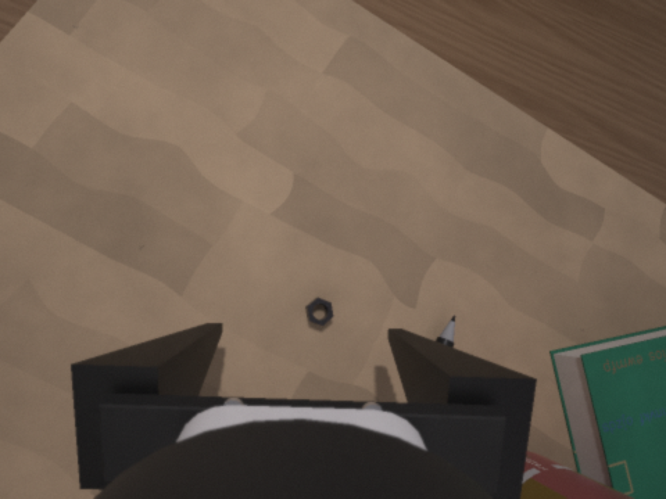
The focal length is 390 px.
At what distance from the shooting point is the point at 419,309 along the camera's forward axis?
224 millimetres

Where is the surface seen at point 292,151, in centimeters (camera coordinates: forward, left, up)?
(22.0, 2.3, 5.5)

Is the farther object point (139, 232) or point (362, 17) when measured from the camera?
point (362, 17)

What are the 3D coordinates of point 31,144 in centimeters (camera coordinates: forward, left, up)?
(18.6, 15.0, 5.2)

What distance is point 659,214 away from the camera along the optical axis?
0.914ft

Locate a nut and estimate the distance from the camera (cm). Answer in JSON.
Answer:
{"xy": [326, 308], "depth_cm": 20.6}

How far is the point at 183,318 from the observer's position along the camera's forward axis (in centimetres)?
19.2

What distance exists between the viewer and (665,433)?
22.5 centimetres

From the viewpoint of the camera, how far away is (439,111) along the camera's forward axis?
0.814 feet

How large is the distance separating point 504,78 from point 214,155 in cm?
19.5

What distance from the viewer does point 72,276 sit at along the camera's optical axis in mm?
182

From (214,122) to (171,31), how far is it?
5.8 centimetres

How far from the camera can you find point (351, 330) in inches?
8.36

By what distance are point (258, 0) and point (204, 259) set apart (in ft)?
0.516

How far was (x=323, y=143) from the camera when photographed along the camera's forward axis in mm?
225

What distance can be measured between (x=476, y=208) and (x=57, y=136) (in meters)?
0.235

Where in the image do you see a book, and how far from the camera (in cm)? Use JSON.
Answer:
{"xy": [663, 409], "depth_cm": 22.7}

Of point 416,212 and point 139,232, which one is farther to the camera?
point 416,212
